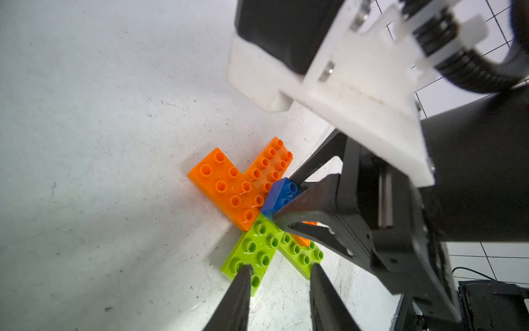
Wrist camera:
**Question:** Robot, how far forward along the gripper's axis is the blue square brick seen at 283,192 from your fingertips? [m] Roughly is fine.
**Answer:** Approximately 0.06 m.

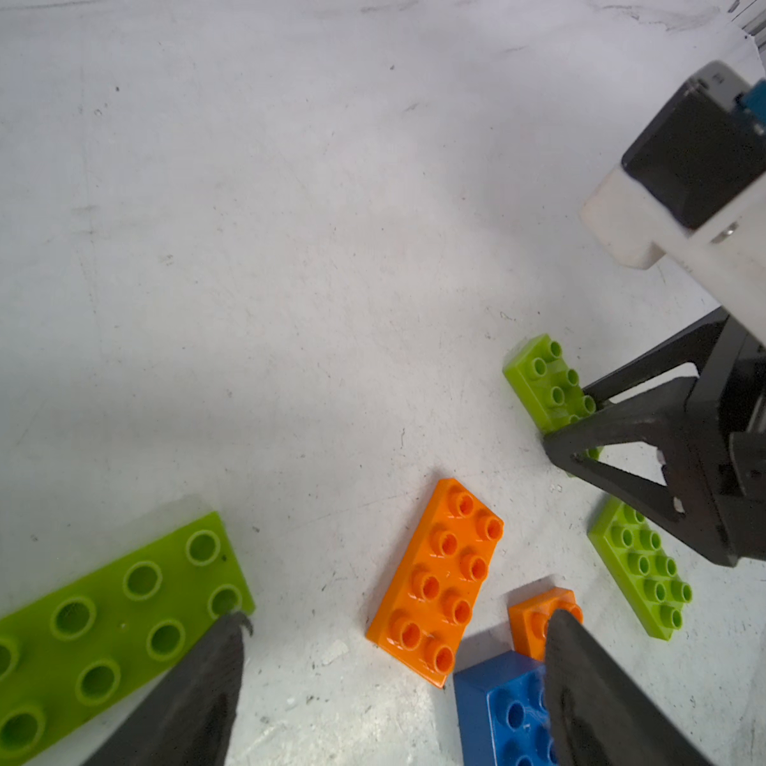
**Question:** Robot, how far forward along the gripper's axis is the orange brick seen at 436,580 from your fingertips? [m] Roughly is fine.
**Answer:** Approximately 0.05 m.

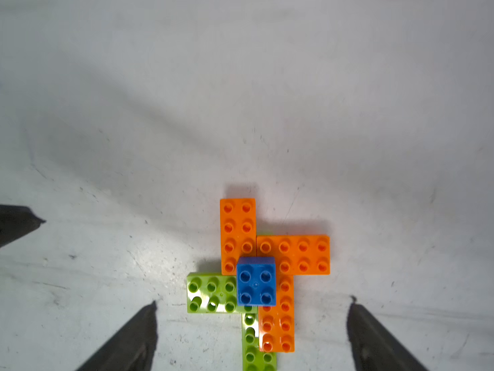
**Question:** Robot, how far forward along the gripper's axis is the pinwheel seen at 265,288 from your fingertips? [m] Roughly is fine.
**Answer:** Approximately 0.06 m.

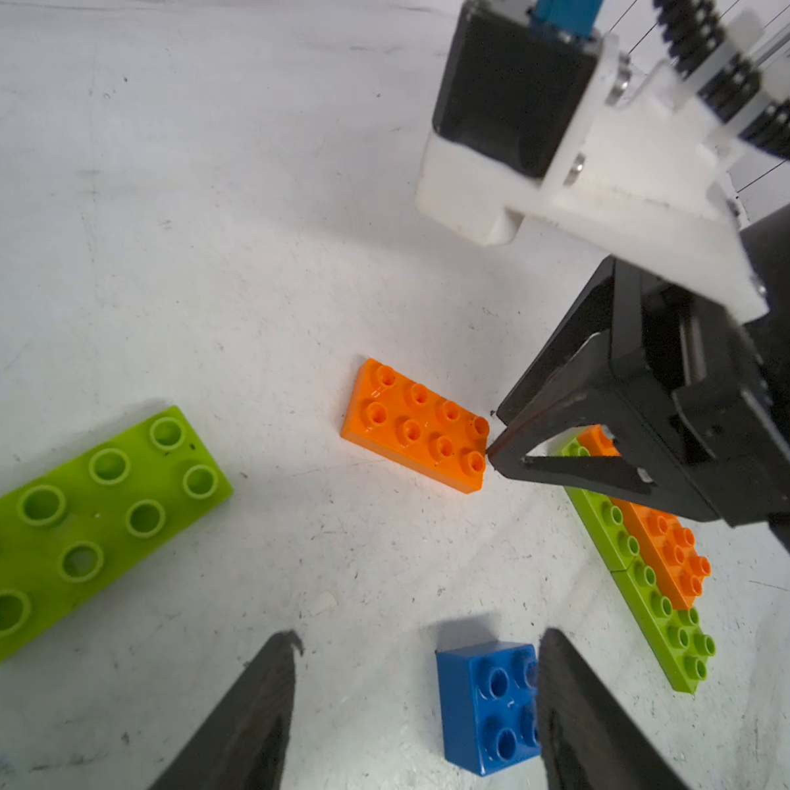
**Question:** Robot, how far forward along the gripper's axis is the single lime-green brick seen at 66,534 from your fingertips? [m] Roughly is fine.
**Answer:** Approximately 0.02 m.

